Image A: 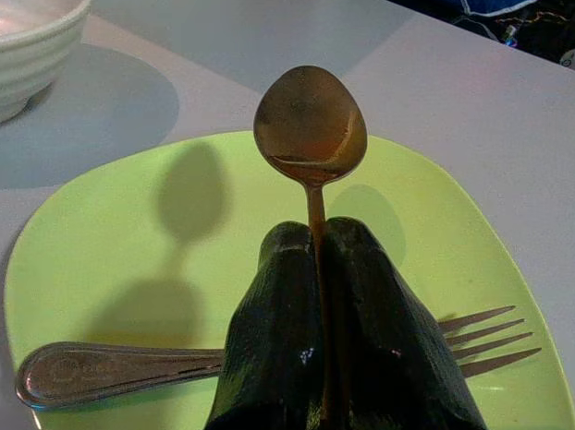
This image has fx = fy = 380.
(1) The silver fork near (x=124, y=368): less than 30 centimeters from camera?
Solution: Yes
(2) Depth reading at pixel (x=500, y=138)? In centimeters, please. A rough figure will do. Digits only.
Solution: 32
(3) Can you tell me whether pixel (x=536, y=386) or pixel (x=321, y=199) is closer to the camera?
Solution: pixel (x=321, y=199)
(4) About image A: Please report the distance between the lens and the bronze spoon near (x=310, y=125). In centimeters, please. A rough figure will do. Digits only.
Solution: 13
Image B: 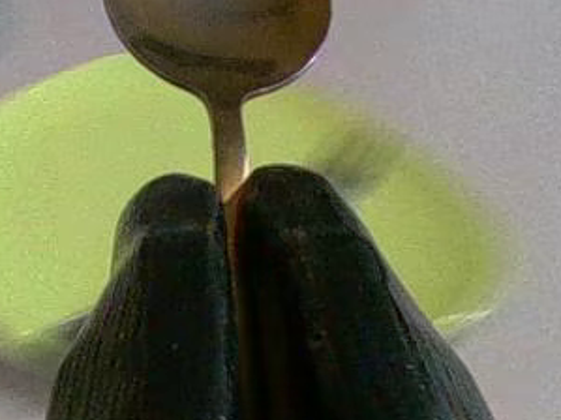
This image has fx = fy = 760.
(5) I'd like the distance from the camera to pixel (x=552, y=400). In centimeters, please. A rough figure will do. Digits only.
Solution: 27
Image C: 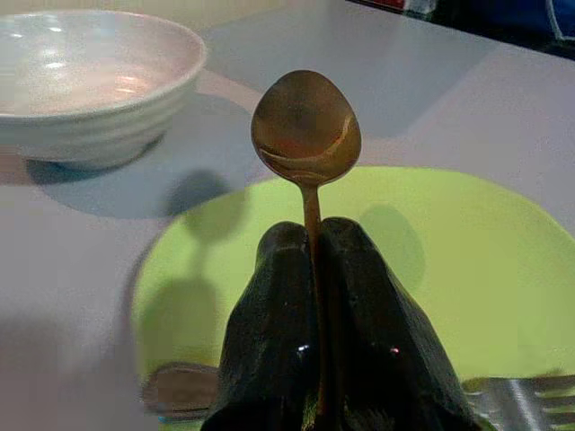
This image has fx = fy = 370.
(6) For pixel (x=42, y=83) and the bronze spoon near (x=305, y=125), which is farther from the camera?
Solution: pixel (x=42, y=83)
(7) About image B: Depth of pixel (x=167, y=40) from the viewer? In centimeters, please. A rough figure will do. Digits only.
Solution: 12
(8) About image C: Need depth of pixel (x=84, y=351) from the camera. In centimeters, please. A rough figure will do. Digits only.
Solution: 15
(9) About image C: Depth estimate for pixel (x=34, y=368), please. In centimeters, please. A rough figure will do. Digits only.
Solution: 15
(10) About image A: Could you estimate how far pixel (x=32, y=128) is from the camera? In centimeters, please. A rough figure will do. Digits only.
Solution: 22
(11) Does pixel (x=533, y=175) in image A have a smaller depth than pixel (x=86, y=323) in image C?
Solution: No
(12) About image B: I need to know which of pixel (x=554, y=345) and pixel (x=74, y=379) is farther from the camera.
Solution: pixel (x=554, y=345)
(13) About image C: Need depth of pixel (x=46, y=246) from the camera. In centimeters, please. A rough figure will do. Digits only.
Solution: 20
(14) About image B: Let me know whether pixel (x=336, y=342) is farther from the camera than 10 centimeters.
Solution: No
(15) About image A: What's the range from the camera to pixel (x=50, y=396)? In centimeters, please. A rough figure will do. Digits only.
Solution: 13
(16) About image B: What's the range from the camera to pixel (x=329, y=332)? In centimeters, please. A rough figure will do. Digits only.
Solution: 7
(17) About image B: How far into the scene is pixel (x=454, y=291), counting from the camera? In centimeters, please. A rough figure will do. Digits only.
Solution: 29
